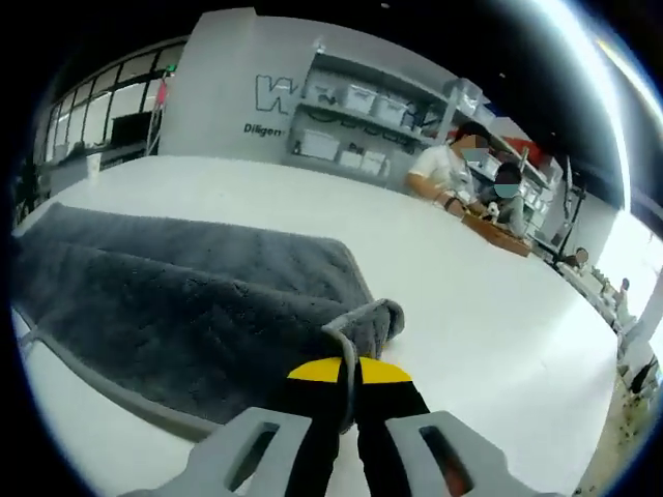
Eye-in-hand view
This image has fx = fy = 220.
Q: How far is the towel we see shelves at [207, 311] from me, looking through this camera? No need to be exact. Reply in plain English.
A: The image puts the towel we see shelves at [207, 311] at a depth of 13 cm.
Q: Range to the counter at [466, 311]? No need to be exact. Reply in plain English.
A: From the lens, the counter at [466, 311] is about 26 cm away.
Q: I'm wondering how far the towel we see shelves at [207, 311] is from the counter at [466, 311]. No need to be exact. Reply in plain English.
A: The counter at [466, 311] and the towel we see shelves at [207, 311] sit about 30 cm from each other.
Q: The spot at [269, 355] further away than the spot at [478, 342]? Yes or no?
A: No.
